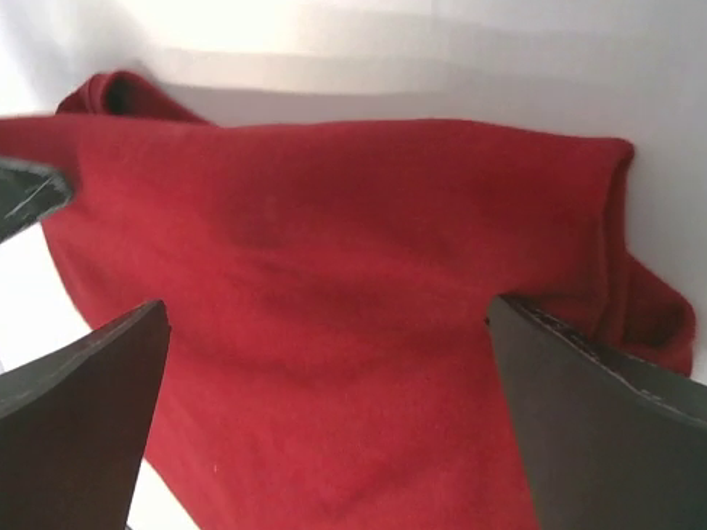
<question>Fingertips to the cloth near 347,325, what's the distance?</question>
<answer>1.1 in</answer>
